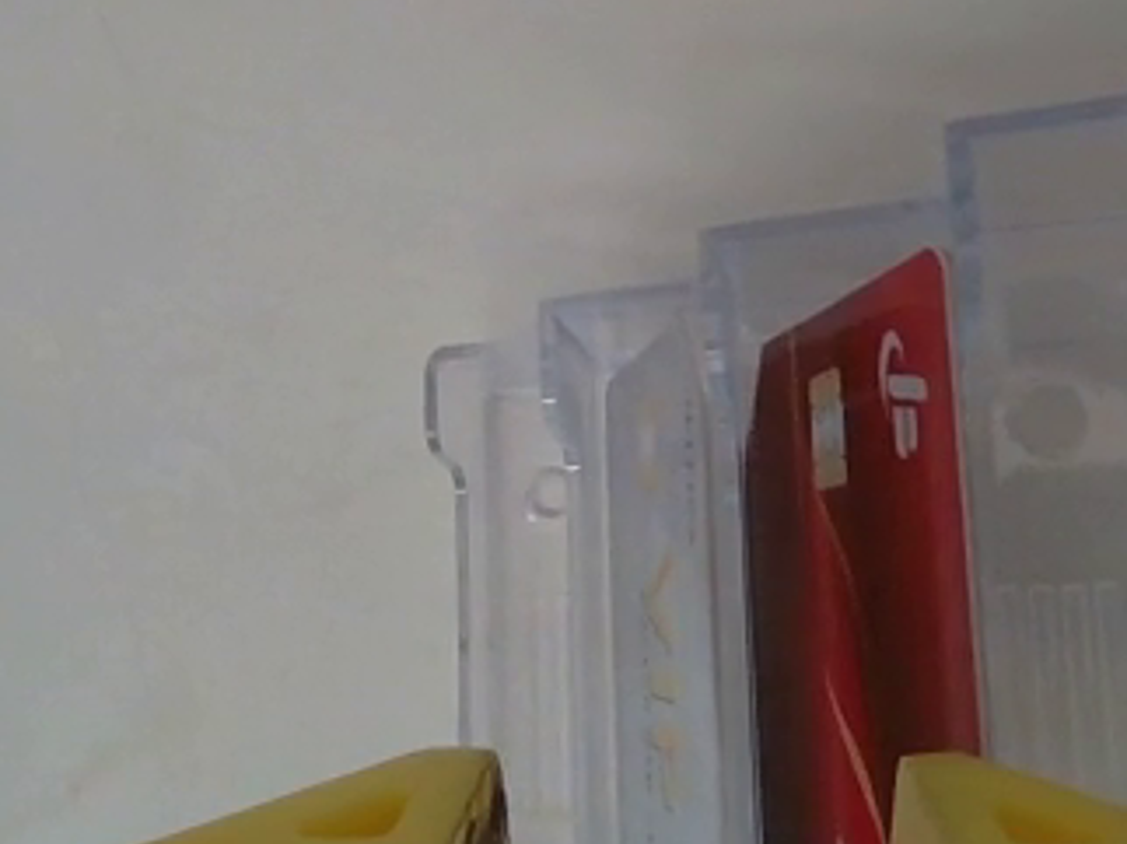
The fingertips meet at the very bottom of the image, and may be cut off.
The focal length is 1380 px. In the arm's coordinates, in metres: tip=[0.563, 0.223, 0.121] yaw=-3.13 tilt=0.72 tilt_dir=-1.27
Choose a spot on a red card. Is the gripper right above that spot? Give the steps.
Red card: at (873, 534)
Spot straight below the gripper: (785, 767)
Gap right in the picture ≈ 0.009 m
Gap up in the picture ≈ 0.021 m
Picture right, in the arm's axes = (cos(yaw), sin(yaw)) = (cos(-3.13), sin(-3.13)) = (-1.000, -0.012)
Picture up, in the arm's axes = (-sin(yaw), cos(yaw)) = (0.012, -1.000)
Move = gap right * picture right + gap up * picture up = 0.009 * (-1.000, -0.012) + 0.021 * (0.012, -1.000) = (-0.009, -0.021) m
New position = tip + move = (0.563, 0.223) + (-0.009, -0.021) = (0.554, 0.202) m
Distance to move = sqrt((-0.009)^2 + (-0.021)^2) = 0.023 m
Lined up (within 0.02 m)? 0.023 >= 0.02, so no
